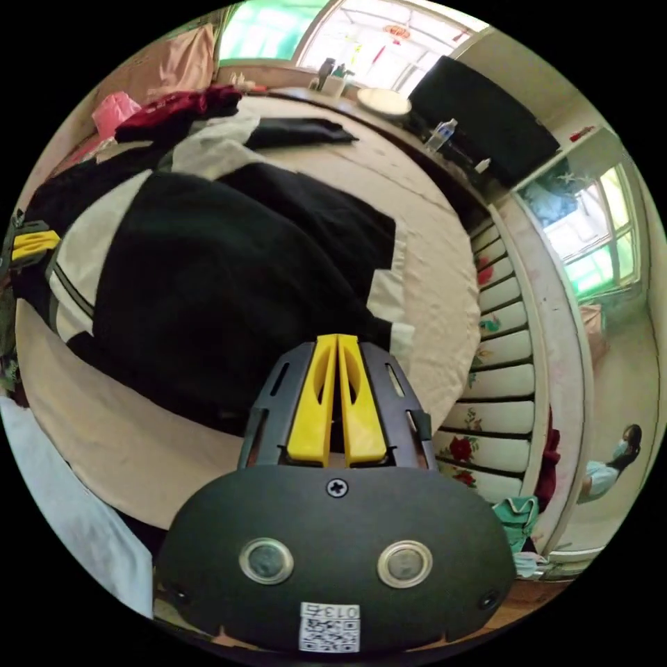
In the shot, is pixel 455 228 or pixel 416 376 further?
pixel 455 228

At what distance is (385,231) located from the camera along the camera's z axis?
0.862 ft

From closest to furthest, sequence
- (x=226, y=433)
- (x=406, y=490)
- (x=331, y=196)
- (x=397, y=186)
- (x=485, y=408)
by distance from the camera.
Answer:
(x=406, y=490) < (x=226, y=433) < (x=331, y=196) < (x=397, y=186) < (x=485, y=408)

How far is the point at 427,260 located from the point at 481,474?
0.619m

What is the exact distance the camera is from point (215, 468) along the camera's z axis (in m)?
0.132

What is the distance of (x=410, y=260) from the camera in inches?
11.53

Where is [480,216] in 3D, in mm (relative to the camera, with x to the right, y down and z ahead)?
(720, -603, 691)

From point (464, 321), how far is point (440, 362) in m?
0.116

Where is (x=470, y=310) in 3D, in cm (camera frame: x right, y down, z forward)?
(26.5, -5.4, 32.5)

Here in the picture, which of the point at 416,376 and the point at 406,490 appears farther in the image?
the point at 416,376

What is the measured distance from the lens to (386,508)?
0.126ft

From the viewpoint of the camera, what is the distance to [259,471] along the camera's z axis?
0.047 m

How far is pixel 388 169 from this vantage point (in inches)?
15.10

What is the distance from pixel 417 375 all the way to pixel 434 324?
0.089m

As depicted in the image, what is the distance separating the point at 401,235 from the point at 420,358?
0.641 ft

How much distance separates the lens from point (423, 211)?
0.372 meters

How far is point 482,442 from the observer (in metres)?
0.452

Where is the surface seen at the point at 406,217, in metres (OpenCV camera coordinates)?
(0.144, -0.243, 0.332)

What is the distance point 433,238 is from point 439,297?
152 millimetres

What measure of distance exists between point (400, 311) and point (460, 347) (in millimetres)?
145

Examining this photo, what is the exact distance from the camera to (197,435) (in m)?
0.134

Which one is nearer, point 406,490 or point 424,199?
point 406,490

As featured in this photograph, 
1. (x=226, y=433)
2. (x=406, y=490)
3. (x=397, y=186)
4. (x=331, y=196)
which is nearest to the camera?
(x=406, y=490)
